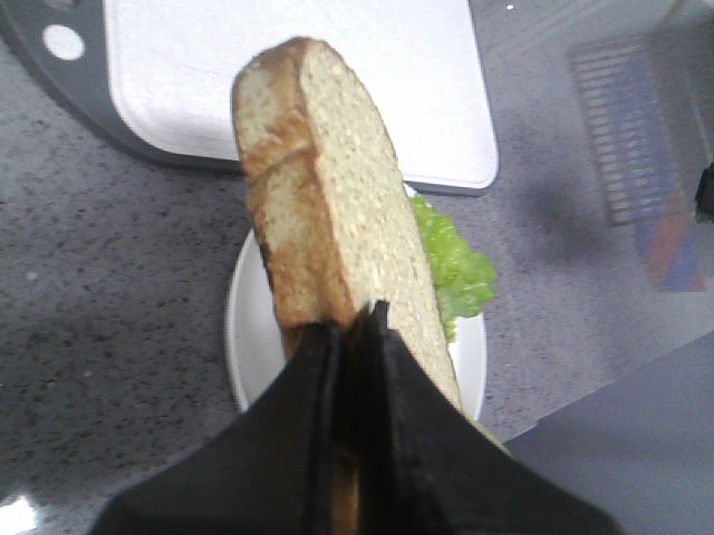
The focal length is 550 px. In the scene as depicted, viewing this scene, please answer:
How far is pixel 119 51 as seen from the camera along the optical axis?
0.821 feet

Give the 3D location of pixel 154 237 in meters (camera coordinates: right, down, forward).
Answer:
(-0.091, -0.002, 0.246)

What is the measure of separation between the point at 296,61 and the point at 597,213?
0.52 meters

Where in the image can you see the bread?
(325, 190)

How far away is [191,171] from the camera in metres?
0.27

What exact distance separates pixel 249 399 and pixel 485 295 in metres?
0.15

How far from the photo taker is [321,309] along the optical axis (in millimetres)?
118

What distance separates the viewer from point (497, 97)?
0.49 m

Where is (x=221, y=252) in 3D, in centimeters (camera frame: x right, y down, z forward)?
(-6.7, 0.5, 26.7)

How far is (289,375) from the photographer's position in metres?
0.10

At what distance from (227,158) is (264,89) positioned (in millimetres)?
153

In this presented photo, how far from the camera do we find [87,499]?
0.673 feet

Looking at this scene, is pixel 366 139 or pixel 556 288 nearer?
pixel 366 139

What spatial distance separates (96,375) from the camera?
0.712 feet

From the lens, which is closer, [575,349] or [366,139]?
[366,139]

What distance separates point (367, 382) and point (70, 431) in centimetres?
15.3

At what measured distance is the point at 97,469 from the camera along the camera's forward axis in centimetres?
21.0

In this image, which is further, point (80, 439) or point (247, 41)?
point (247, 41)
